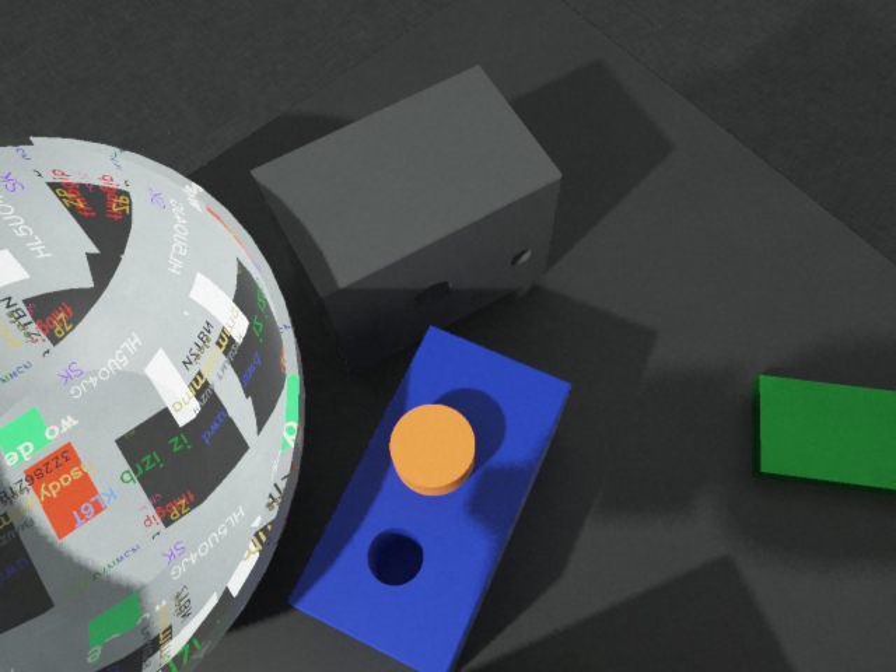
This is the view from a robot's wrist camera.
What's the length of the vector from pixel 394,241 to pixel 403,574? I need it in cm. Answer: 9 cm
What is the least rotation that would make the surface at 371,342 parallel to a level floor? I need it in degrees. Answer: 90 deg
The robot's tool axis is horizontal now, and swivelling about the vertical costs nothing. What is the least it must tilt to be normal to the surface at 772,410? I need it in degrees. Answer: 90 deg
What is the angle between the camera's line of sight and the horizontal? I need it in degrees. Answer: 66 deg
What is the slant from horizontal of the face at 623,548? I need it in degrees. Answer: 0 deg
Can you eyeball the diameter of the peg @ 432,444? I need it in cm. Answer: 2 cm
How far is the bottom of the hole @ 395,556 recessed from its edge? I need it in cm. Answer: 2 cm
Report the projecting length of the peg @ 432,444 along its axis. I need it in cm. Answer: 1 cm
